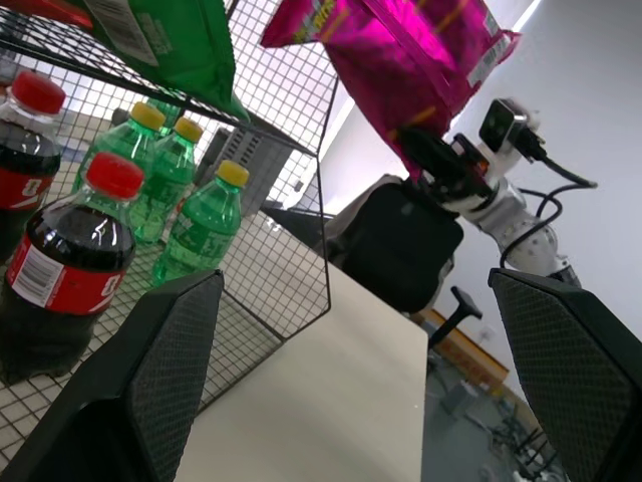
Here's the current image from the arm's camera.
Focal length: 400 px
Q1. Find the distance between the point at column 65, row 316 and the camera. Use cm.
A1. 24.1 cm.

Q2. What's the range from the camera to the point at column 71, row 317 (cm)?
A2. Around 24.4 cm.

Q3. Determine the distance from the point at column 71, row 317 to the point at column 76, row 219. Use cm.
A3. Just about 6.3 cm.

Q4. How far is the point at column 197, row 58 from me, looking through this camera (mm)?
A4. 186 mm or so.

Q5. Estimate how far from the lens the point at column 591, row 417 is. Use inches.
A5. Looks like 2.6 in.

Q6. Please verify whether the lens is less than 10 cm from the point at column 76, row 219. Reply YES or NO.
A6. NO

